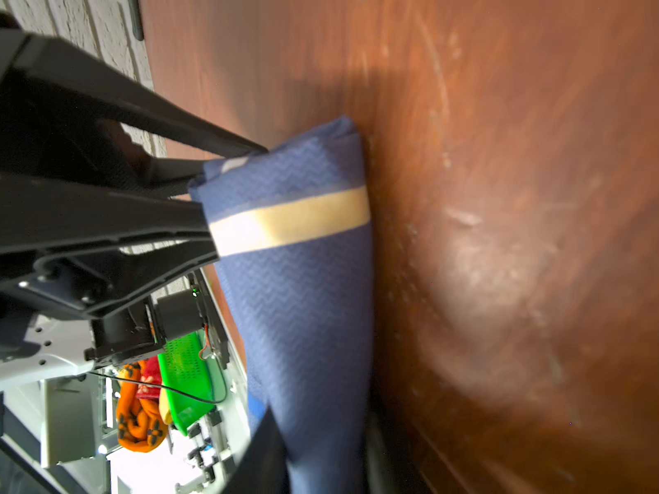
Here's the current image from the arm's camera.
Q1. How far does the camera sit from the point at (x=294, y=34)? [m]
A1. ~0.083 meters

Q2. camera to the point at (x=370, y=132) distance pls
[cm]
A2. ~6.7 centimeters

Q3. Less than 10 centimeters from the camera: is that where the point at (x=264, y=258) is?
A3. yes

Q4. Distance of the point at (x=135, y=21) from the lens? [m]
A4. ~0.395 meters

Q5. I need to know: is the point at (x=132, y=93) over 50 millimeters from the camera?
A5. yes

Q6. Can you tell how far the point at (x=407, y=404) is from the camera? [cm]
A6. ~8.3 centimeters

